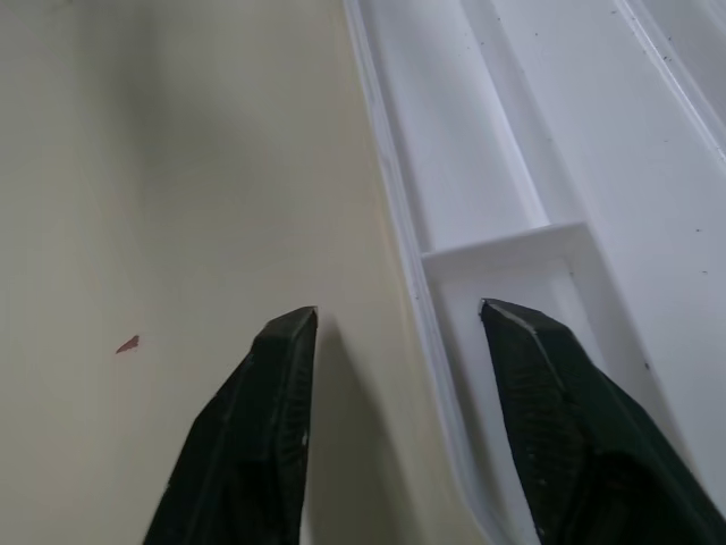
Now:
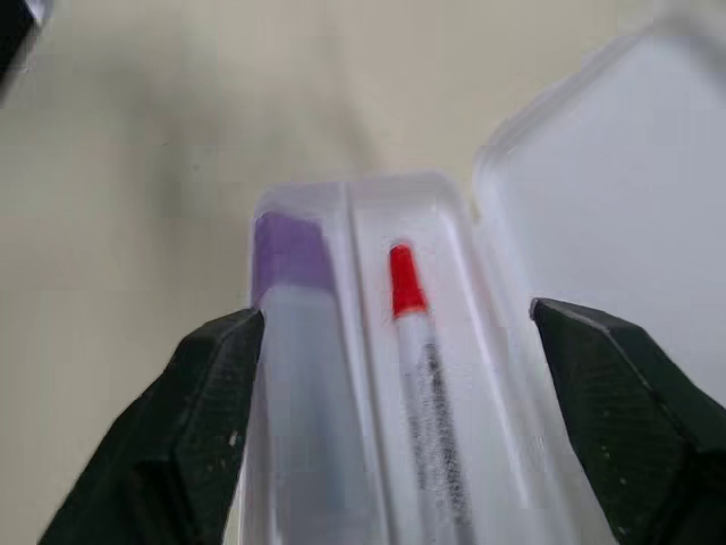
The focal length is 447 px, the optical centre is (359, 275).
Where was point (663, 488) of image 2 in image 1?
on the gripper
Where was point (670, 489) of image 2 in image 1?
on the gripper
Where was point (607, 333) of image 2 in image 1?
on the gripper
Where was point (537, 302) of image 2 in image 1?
on the gripper
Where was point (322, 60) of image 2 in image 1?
out of view
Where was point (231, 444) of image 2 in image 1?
on the gripper
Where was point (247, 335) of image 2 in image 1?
on the gripper
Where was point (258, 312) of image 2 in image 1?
on the gripper
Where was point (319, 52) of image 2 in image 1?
out of view
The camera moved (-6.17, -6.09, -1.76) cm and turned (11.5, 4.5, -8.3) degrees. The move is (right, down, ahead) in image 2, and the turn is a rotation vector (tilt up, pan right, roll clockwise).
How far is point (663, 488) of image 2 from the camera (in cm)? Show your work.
In image 1: it moves with the camera, so can't triangulate
Estimated depth ≈ 6.1 cm
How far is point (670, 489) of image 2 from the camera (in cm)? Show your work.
In image 1: it moves with the camera, so can't triangulate
Estimated depth ≈ 6.0 cm
